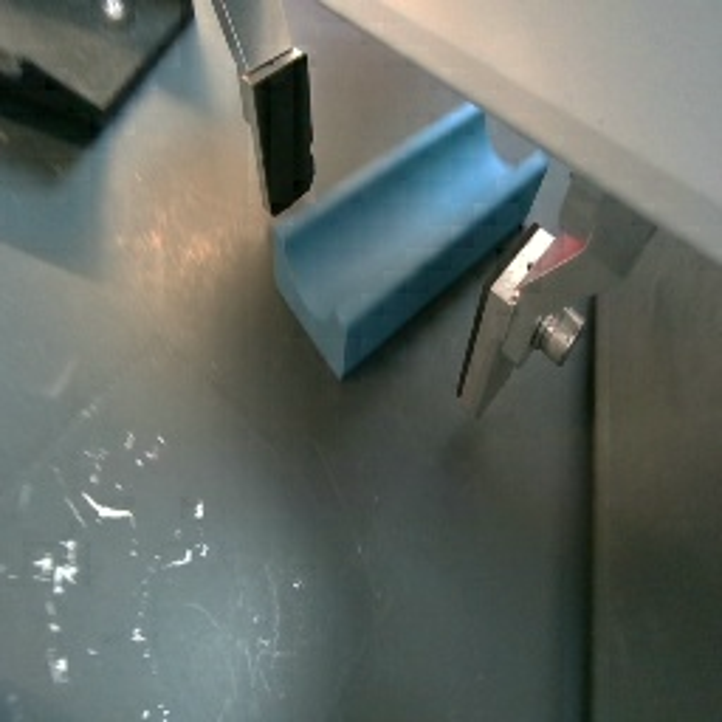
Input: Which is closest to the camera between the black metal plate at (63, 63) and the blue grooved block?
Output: the blue grooved block
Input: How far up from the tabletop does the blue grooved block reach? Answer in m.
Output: approx. 0.023 meters
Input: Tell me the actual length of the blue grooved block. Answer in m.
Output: approx. 0.100 meters
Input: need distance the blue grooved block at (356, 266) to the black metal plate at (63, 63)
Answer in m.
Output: approx. 0.154 meters
